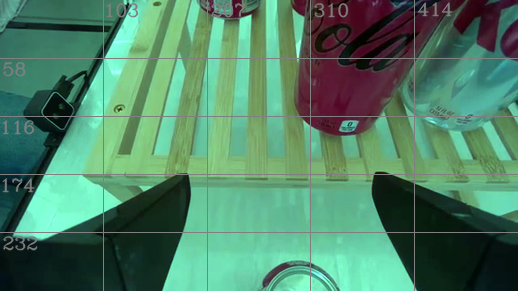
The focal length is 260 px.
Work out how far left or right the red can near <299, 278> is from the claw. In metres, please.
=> Right: 0.019 meters.
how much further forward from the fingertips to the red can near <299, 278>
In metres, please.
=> Around 0.045 meters.
